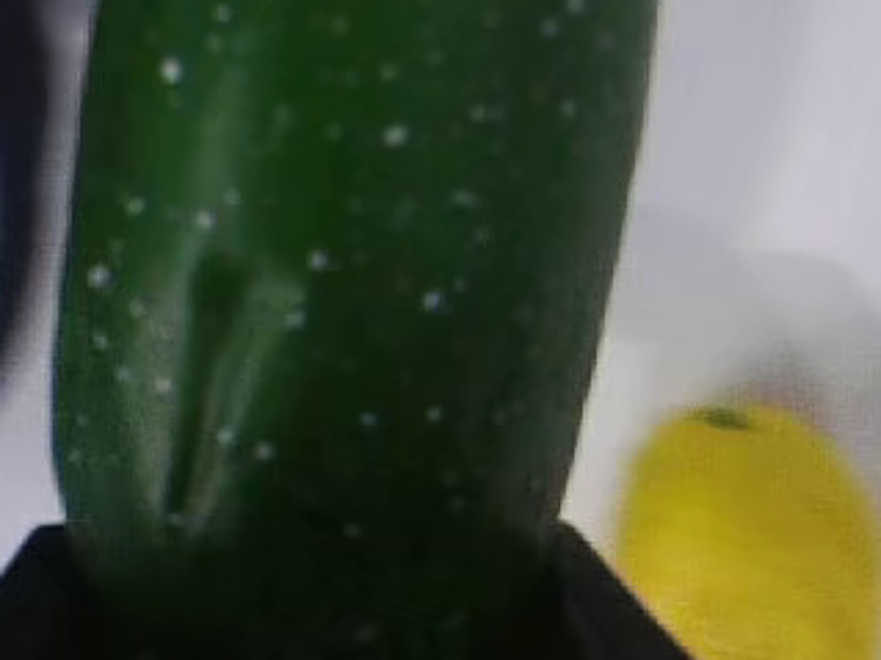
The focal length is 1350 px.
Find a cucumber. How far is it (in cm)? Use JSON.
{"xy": [346, 216], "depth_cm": 9.0}
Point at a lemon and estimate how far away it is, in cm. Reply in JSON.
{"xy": [755, 564], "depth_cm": 20.8}
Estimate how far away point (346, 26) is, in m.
0.087
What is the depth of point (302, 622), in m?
0.098
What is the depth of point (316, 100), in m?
0.088
